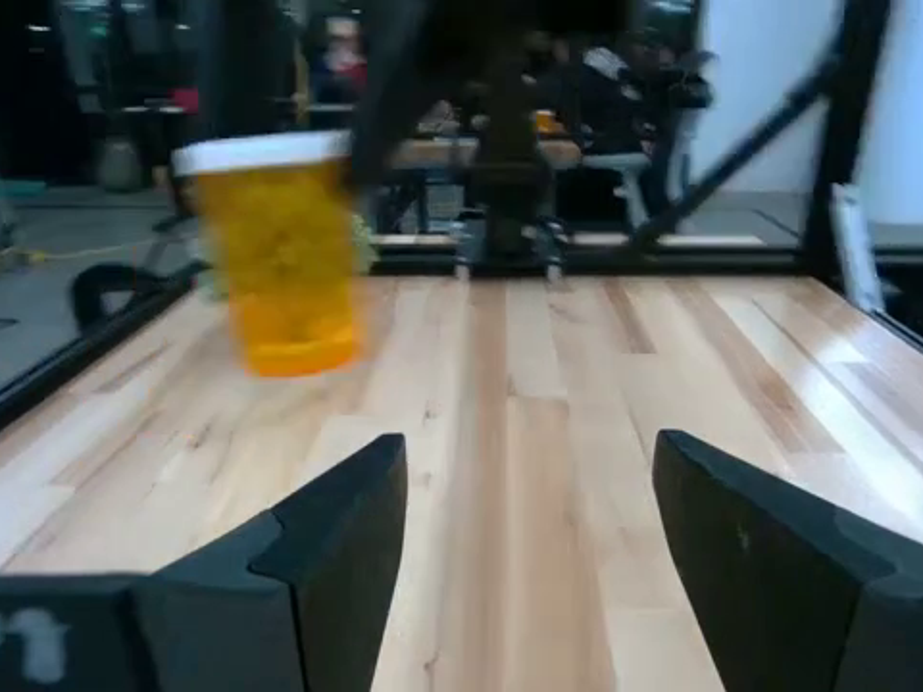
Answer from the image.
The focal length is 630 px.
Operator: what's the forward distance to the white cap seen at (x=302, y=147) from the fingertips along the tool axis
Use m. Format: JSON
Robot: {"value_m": 0.078}
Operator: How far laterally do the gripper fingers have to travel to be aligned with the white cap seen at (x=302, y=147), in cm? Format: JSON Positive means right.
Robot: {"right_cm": -5.7}
